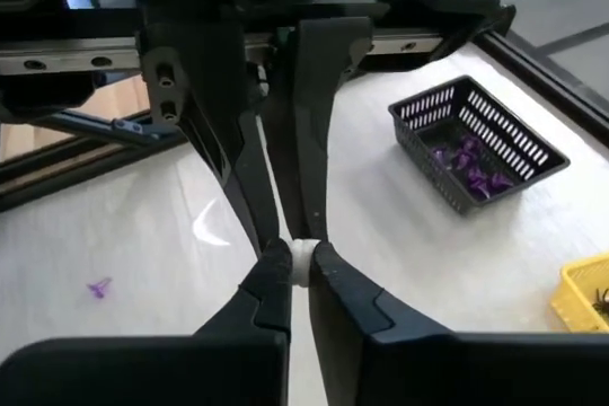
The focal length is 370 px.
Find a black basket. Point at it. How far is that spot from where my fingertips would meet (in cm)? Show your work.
Where the fingertips would meet: pixel (308, 264), depth: about 10.9 cm
Black basket: pixel (452, 113), depth: about 45.9 cm
Ahead = object depth - fingertip depth = 45.9 - 10.9 = 35.0 cm
Right of the fingertips: about 21.7 cm
Down from the fingertips: about -13.0 cm
Straight-line distance = sqrt(ahead^2 + right^2 + down^2) = sqrt(35.0^2 + 21.7^2 + (-13.0)^2) = 43.2 cm
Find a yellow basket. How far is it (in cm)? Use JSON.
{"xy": [593, 274], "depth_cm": 32.1}
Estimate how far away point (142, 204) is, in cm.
45.1
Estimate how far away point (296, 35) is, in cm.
11.4
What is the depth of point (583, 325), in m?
0.29
